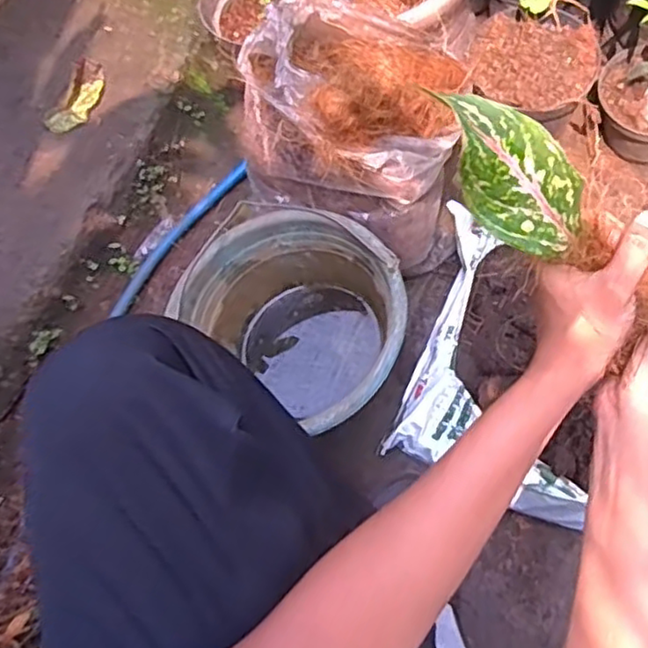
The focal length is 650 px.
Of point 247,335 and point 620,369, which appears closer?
point 620,369

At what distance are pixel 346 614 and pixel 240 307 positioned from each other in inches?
18.07

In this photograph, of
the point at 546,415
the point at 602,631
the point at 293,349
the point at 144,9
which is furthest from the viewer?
the point at 144,9

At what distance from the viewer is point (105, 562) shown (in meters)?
0.466

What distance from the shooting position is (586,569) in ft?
1.294

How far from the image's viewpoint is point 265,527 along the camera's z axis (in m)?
0.485

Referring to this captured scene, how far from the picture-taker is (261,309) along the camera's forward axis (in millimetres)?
845

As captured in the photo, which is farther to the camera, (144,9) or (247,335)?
(144,9)

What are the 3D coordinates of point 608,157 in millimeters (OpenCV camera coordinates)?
(397, -231, 833)

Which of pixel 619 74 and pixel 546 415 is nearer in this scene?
pixel 546 415

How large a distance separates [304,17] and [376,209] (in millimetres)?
215

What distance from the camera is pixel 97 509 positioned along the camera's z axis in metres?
0.467

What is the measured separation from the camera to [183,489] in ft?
1.528

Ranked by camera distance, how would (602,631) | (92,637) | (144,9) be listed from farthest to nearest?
1. (144,9)
2. (92,637)
3. (602,631)

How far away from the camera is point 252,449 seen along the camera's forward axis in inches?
17.96

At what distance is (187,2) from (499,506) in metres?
0.956

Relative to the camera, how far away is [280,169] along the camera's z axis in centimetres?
74.2

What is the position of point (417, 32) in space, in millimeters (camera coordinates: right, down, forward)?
(105, -327, 691)

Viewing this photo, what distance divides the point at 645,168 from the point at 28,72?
952 millimetres

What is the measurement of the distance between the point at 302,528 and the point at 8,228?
2.270 ft

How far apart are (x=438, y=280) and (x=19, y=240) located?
0.577m

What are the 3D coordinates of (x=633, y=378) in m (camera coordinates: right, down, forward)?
(0.203, 0.036, 0.403)

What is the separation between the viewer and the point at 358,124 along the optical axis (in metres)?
0.615
